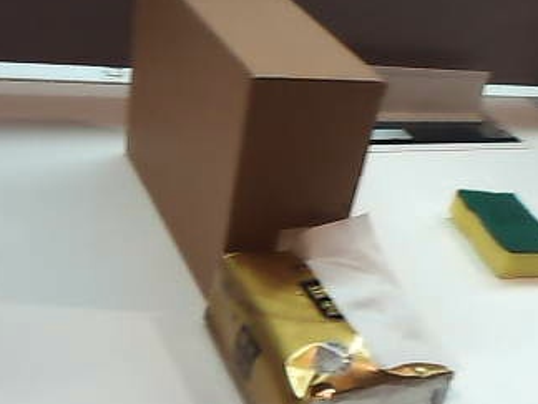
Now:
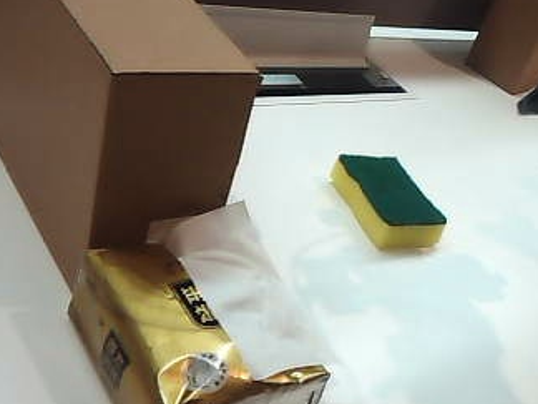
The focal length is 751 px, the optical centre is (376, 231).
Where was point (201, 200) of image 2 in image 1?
[327, 211]
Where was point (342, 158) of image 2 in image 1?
[461, 193]
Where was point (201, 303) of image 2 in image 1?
[327, 299]
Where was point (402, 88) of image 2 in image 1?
[518, 139]
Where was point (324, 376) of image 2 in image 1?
[447, 375]
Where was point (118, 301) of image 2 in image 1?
[250, 297]
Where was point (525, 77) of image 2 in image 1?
out of view
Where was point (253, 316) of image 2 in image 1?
[376, 315]
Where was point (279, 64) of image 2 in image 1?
[396, 118]
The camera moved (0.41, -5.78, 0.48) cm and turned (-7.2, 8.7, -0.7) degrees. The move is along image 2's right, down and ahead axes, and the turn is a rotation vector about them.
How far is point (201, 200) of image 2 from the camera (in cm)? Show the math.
Same point in image 1: (327, 211)
Lens distortion: small
With the camera's turn undone = (327, 211) rotated by (7.2, -8.7, 0.7) degrees = (210, 113)
Shift in y = 113 - 200 = -87 px
Pixels from centre = 113 - 231 = -118 px
Depth = (focal length * move down - pixels from centre * move ahead) / shift = (751 * (-5.78) - (-118) * 0.48) / (-87) = (-4340.78 - (-56.64)) / (-87) = -4284.14 / (-87) = 49.2 cm
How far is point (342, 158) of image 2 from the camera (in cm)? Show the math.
Same point in image 1: (461, 193)
Lens distortion: small
With the camera's turn undone = (461, 193) rotated by (7.2, -8.7, 0.7) degrees = (348, 98)
Shift in y = 98 - 158 = -60 px
Pixels from centre = 98 - 231 = -133 px
Depth = (focal length * move down - pixels from centre * move ahead) / shift = (751 * (-5.78) - (-133) * 0.48) / (-60) = (-4340.78 - (-63.84)) / (-60) = -4276.94 / (-60) = 71.3 cm
